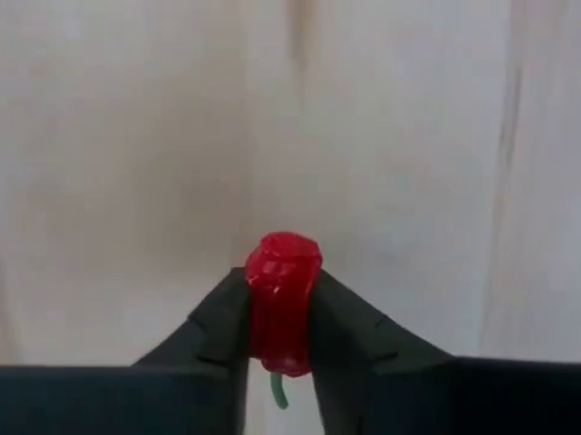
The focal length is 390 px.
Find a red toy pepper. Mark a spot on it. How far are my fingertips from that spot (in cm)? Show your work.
Where the fingertips would meet: at (278, 289), depth ≈ 11.0 cm
Red toy pepper: at (283, 264), depth ≈ 9.2 cm
Forward = object depth - fingertip depth = 9.2 - 11.0 = -1.8 cm
Right of the fingertips ≈ 0.0 cm
Down from the fingertips ≈ -0.9 cm
Total distance = sqrt(forward^2 + right^2 + down^2) = sqrt((-1.8)^2 + 0.0^2 + (-0.9)^2) = 2.0 cm
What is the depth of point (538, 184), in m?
0.136
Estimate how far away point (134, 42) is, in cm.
10.2
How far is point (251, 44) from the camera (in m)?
0.108
